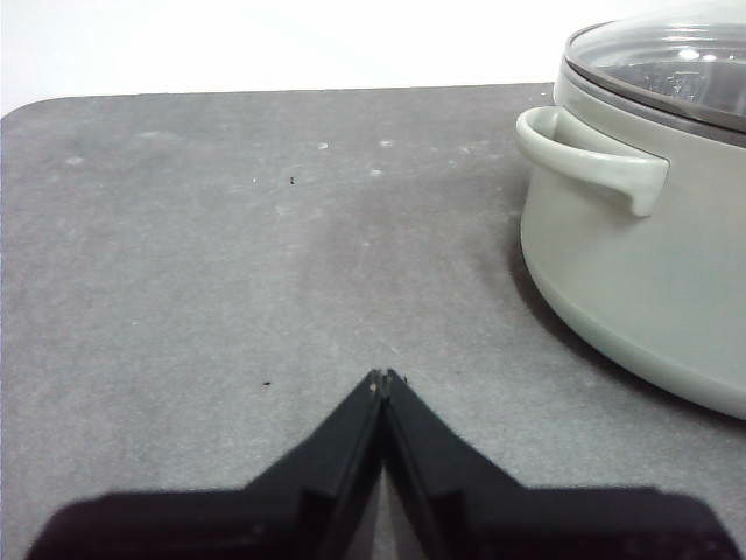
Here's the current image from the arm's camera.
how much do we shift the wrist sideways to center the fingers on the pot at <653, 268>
Right 11.4 cm.
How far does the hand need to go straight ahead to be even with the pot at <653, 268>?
10.8 cm.
